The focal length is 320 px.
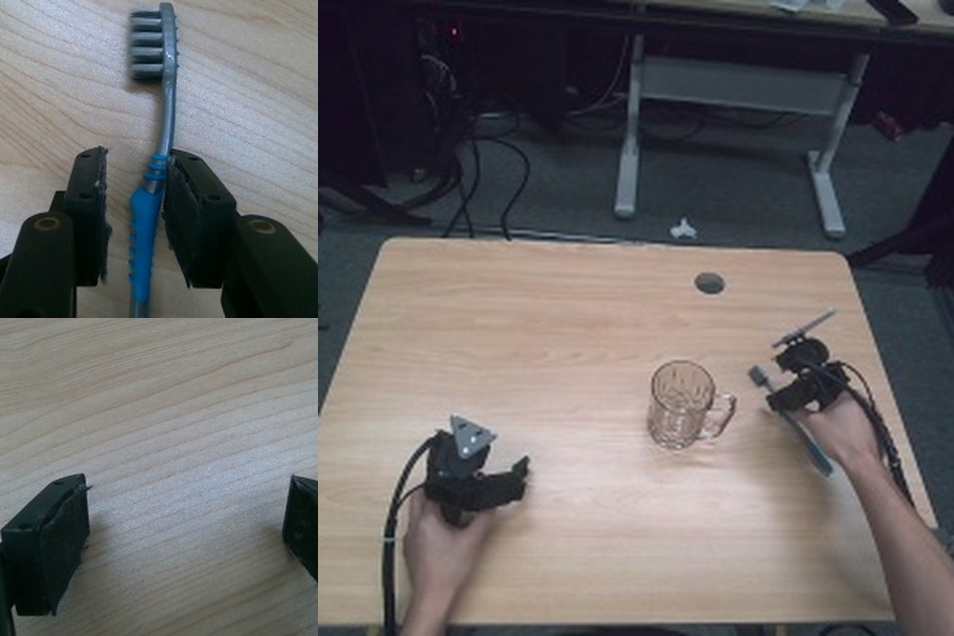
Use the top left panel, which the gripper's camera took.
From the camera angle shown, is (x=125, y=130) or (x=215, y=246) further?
(x=125, y=130)

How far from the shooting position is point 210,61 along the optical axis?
129 mm

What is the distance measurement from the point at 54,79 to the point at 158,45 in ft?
0.13

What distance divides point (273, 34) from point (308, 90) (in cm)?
2.6

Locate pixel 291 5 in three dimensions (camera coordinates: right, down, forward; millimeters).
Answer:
(52, -62, 137)

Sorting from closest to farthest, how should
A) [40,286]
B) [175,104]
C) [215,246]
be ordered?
1. [40,286]
2. [215,246]
3. [175,104]

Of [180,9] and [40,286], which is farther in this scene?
[180,9]

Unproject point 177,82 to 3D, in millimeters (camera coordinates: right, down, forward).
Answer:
(7, -30, 126)

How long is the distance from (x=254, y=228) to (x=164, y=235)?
0.05 meters

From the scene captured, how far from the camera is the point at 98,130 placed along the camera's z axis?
12.0cm

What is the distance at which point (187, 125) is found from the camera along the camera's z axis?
12.6 cm

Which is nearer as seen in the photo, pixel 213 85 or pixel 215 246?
pixel 215 246

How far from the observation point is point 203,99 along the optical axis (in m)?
0.13

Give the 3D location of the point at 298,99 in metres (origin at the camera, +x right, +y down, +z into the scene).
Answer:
(0.054, -0.023, 0.135)

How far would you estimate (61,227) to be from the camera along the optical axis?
0.07m

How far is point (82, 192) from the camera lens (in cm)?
7.6

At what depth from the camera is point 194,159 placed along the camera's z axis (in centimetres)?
9.6

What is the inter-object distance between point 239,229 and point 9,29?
4.28 inches

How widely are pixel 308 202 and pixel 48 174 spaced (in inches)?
3.97

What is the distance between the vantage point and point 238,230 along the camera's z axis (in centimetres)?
7.4

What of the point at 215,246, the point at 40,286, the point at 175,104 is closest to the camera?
the point at 40,286

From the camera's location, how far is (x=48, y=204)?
11.4 centimetres

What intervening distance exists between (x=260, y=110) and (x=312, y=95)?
0.02 m
